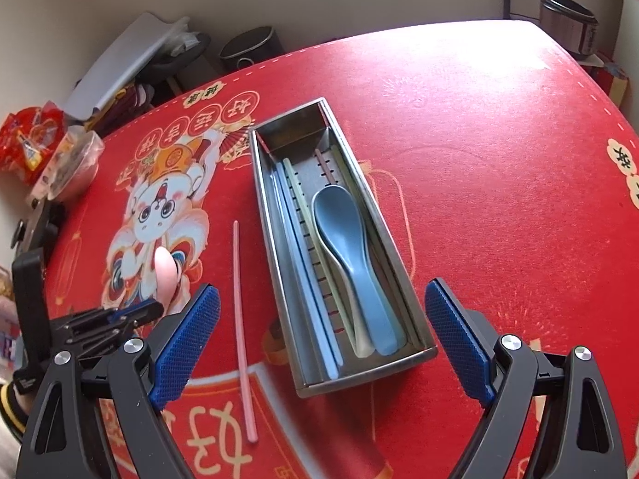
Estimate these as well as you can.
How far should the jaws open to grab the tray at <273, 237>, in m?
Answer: Just about 0.095 metres.
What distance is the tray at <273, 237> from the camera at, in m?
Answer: Approximately 0.232 metres.
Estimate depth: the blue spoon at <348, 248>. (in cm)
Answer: The camera is 22.5 centimetres from the blue spoon at <348, 248>.
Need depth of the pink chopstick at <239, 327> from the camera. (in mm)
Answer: Estimated at 235 millimetres.
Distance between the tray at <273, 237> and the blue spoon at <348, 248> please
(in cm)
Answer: I'd say 6.1 centimetres.
